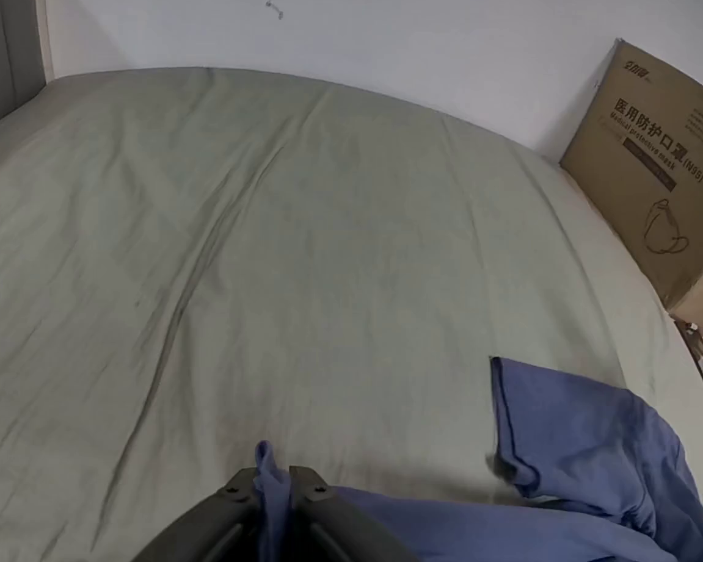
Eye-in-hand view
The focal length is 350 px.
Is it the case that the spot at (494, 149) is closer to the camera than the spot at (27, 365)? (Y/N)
N
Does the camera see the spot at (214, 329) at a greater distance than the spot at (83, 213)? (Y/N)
N
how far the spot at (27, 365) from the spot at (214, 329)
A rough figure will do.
roughly 140 mm
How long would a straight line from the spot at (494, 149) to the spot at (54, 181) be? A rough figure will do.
roughly 845 mm
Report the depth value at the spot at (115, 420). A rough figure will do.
roughly 160 mm
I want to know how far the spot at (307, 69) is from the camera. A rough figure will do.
roughly 763 mm
